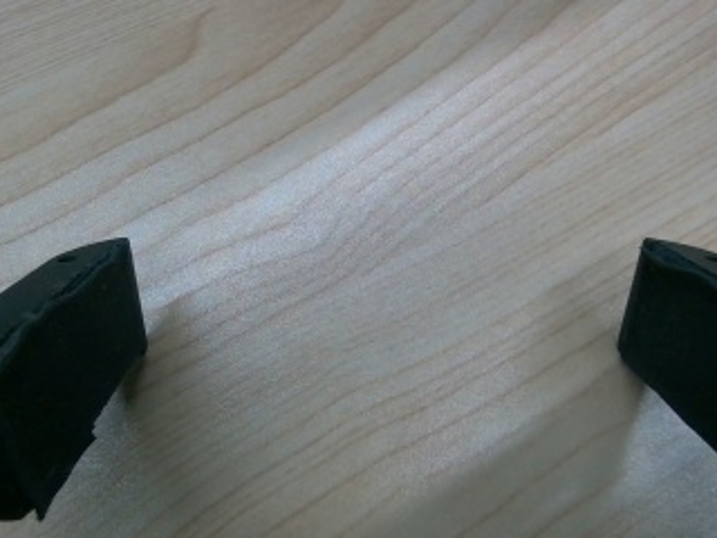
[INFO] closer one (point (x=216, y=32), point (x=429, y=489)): Point (x=429, y=489)
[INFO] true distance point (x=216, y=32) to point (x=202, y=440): 9.8 centimeters
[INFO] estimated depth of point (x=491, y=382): 9.4 centimeters
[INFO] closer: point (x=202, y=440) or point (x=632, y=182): Point (x=202, y=440)
